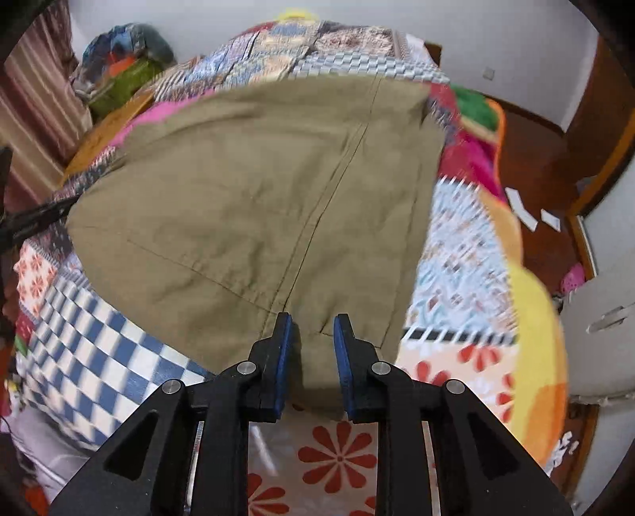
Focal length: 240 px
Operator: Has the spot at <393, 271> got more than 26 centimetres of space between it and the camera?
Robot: No.
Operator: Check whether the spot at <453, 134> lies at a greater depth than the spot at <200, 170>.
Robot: Yes.
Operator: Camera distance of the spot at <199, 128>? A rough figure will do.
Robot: Approx. 22 centimetres.
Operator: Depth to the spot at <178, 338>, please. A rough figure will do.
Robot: Approx. 12 centimetres.
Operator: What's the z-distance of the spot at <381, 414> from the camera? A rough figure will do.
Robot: Approx. 6 centimetres.
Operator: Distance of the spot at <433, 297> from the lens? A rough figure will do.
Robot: Approx. 15 centimetres.
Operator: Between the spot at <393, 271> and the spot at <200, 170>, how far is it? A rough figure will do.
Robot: Approx. 17 centimetres.
